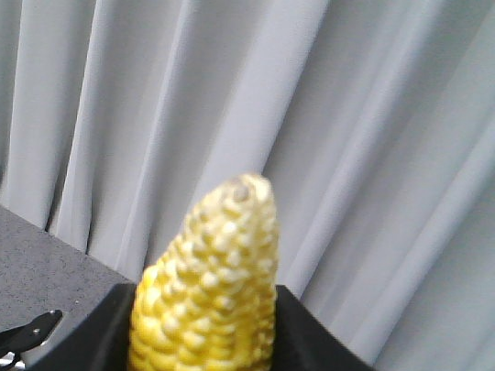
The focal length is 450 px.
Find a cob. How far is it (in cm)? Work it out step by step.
Pixel: (203, 319)
Edges: (134, 301), (273, 315)
Size in the image = sqrt((273 - 134)^2 + (315 - 301)^2) = 140 px
Actual size: about 3.0 cm
Depth = focal length * actual size / size in the image = 450 * 3.0 / 140 = 9.6 cm
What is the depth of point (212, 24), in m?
0.56
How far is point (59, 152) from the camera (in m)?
0.77
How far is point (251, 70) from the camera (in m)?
0.56
